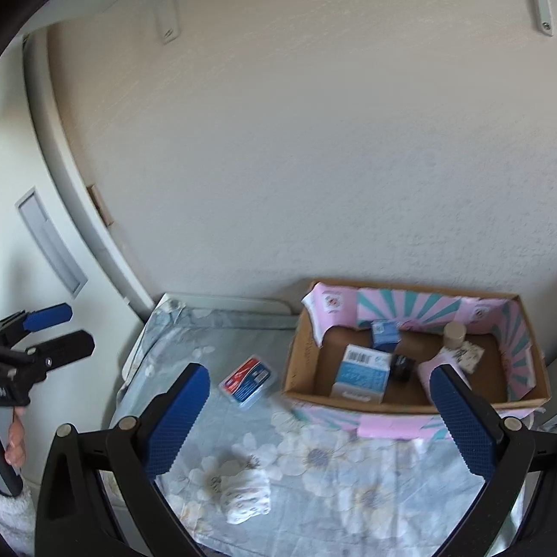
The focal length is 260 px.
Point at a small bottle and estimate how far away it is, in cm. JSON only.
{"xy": [453, 334], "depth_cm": 31.4}
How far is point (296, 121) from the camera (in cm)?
22.1
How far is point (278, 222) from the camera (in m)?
0.303
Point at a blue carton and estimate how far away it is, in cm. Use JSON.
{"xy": [362, 373], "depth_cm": 31.6}
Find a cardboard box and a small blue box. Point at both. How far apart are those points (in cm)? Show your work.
Cardboard box: at (300, 356), depth ≈ 29.4 cm
Small blue box: at (385, 334), depth ≈ 34.4 cm
Gap in the image plane ≈ 11.2 cm
Depth gap = 34.4 - 29.4 = 5.0 cm
Distance = √(gap in the image plane² + depth gap²) = √(11.2² + 5.0²) = 12.3 cm
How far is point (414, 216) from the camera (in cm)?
26.5
